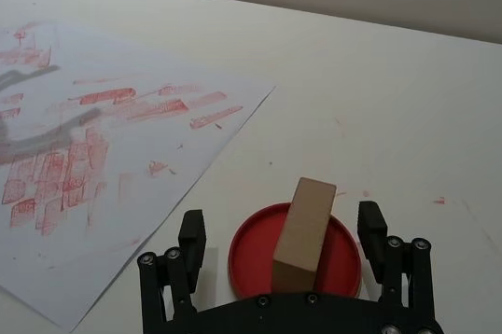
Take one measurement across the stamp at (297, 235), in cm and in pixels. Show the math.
Physical size ≈ 1.7 cm
Endpoints: (281, 231), (322, 242)
Size in the image = √((322 - 281)² + (242 - 231)²) = 42 px
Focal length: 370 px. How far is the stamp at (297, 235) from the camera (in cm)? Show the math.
Depth = focal length × physical size / size in the image = 370 × 1.7 / 42 = 15.0 cm
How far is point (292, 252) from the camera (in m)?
0.137
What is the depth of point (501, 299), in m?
0.170
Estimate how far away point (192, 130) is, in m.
0.256
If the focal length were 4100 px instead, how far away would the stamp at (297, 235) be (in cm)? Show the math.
Depth = focal length × physical size / size in the image = 4100 × 1.7 / 42 = 166.0 cm
